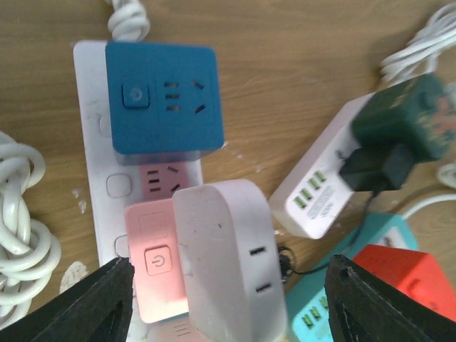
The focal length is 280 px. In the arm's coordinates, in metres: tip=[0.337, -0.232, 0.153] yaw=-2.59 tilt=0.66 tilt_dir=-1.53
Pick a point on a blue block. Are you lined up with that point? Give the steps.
Blue block: at (165, 106)
Spot straight below the gripper: (229, 274)
Gap right in the image ~ -0.015 m
Gap up in the image ~ 0.075 m
Image right, in the arm's axes = (cos(yaw), sin(yaw)) = (cos(-2.59), sin(-2.59)) = (-0.852, -0.524)
Image up, in the arm's axes = (-sin(yaw), cos(yaw)) = (0.524, -0.852)
Move = gap right * image right + gap up * image up = -0.015 * (-0.852, -0.524) + 0.075 * (0.524, -0.852) = (0.052, -0.056) m
New position = tip + move = (0.337, -0.232) + (0.052, -0.056) = (0.389, -0.288) m
Length of the move = sqrt(0.052**2 + (-0.056)**2) = 0.076 m
Lined up (within 0.02 m)? 0.076 >= 0.02, so no
